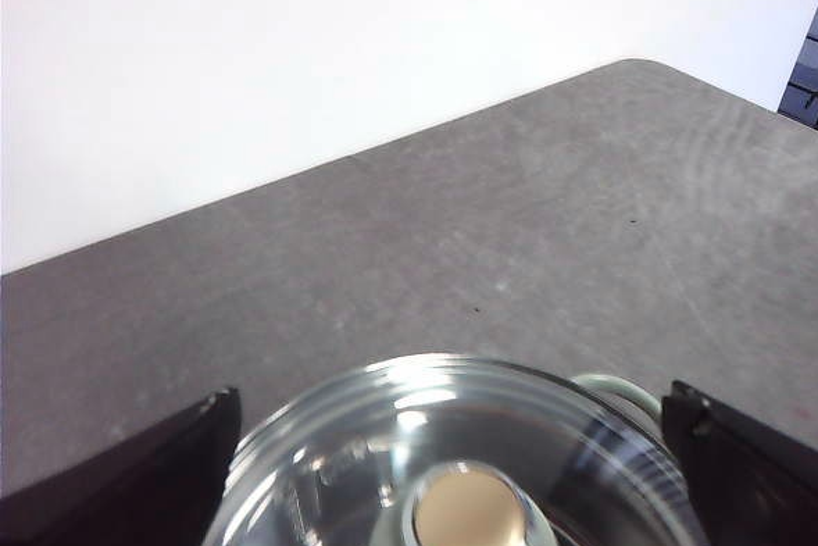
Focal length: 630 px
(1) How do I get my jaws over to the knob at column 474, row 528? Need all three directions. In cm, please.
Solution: Right 0.7 centimetres, then down 8.9 centimetres, then forward 6.2 centimetres
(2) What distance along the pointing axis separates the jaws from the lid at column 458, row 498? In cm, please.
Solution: 7.3 centimetres
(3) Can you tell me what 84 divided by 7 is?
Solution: 12
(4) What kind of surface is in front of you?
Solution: It is a flat grey tabletop with a rounded corner.
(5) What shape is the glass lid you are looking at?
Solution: Round
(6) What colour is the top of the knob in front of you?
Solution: The top of the knob is beige or tan.
